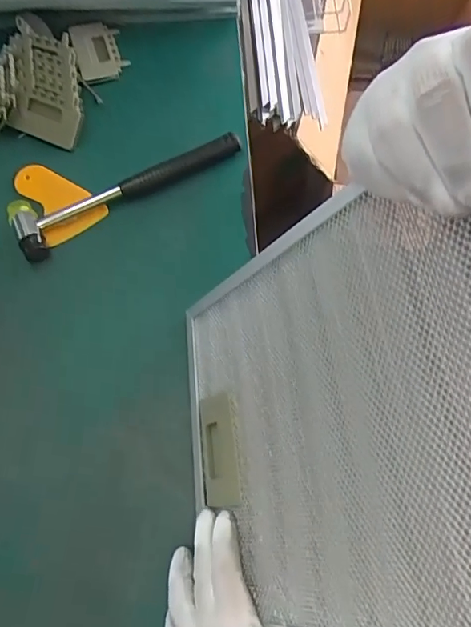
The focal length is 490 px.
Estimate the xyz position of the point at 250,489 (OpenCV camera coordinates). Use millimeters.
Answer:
(11, 129, 354)

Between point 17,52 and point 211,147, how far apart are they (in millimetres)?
241

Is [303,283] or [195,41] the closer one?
[303,283]

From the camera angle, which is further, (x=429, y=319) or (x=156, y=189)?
(x=156, y=189)

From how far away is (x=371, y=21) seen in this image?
1.105 metres

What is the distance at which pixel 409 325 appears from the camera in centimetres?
25.3

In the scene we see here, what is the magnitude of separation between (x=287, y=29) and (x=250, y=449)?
74.9cm

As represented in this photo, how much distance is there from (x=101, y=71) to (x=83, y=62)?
2.6 cm

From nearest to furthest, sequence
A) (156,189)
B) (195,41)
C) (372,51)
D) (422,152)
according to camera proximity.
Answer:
(422,152) < (156,189) < (195,41) < (372,51)

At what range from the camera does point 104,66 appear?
1.806 ft

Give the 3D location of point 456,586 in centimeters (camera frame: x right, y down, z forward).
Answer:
(10.5, 13.0, 23.0)

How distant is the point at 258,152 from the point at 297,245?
100.1cm

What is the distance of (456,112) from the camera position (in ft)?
0.642

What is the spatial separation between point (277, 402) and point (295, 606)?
0.126m

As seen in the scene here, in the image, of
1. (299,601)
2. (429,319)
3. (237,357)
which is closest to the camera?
(429,319)

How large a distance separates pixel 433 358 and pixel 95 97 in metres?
0.471

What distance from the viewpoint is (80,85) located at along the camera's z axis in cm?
52.9

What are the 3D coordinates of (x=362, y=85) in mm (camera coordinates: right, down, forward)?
(331, -596, 1265)

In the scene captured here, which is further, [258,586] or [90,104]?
[90,104]

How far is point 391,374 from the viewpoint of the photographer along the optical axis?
26.1 cm

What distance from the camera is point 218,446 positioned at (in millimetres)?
391

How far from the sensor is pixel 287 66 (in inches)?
33.49

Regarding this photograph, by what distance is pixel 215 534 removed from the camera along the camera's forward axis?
35.1 centimetres
